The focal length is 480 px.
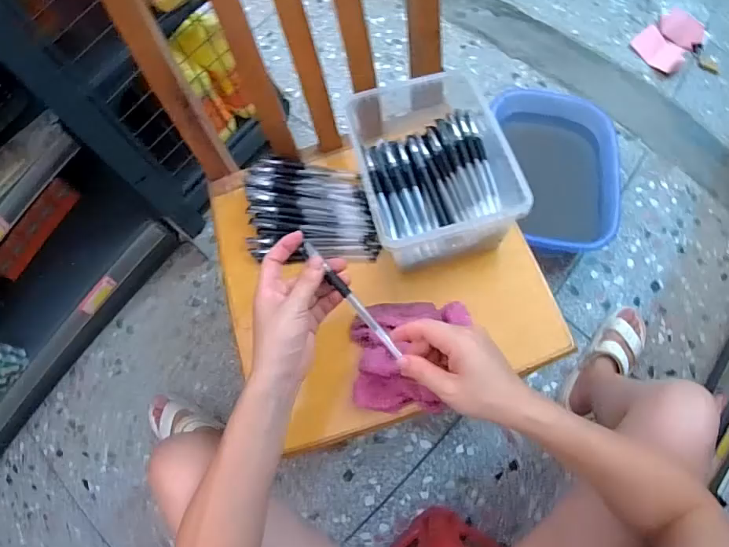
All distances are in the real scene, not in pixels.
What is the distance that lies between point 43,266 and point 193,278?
0.363m

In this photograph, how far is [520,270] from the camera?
0.547 m

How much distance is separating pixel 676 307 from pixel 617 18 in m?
0.833

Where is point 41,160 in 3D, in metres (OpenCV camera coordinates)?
(-0.501, -0.169, 0.611)

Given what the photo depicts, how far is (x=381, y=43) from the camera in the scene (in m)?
1.156

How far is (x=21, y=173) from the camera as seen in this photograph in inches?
24.03

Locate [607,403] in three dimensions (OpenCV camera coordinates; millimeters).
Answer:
(329, 178, 578)

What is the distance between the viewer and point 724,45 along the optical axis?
3.301ft

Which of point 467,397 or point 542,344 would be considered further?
point 542,344

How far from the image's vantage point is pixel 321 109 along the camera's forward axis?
0.533m

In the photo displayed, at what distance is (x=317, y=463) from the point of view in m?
0.857

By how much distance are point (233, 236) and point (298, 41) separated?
0.253 meters

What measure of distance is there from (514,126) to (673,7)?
0.791 m

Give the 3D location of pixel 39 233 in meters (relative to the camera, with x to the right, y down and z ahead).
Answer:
(-0.686, -0.075, 0.853)

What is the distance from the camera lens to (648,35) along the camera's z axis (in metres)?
1.061

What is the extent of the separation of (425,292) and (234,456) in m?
0.293

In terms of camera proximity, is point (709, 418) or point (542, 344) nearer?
point (709, 418)

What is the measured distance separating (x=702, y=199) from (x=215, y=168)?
104.9cm

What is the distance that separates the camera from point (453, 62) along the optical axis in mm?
1105

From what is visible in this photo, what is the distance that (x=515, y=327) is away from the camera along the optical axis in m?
0.524
